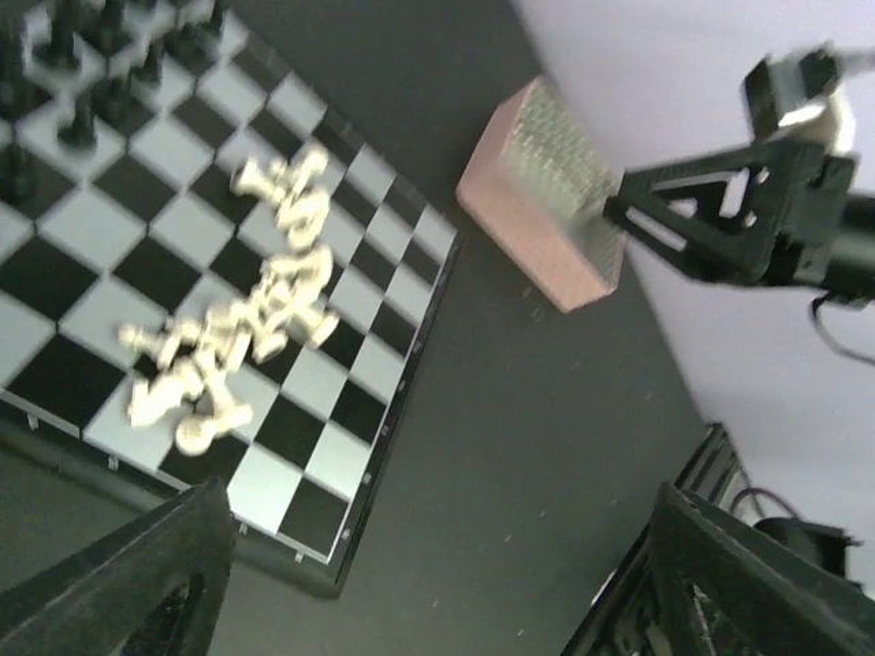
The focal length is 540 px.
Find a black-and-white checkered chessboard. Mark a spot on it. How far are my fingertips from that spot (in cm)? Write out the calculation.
Where the fingertips would meet: at (443, 516), depth ~ 9.6 cm
Black-and-white checkered chessboard: at (131, 233), depth ~ 25.0 cm
Forward = object depth - fingertip depth = 25.0 - 9.6 = 15.4 cm
Right of the fingertips ~ -14.5 cm
Down from the fingertips ~ -8.0 cm
Straight-line distance = sqrt(forward**2 + right**2 + down**2) = sqrt(15.4**2 + (-14.5)**2 + (-8.0)**2) = 22.6 cm
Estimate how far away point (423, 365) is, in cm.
36.9
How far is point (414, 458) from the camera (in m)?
0.343
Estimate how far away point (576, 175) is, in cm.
60.4
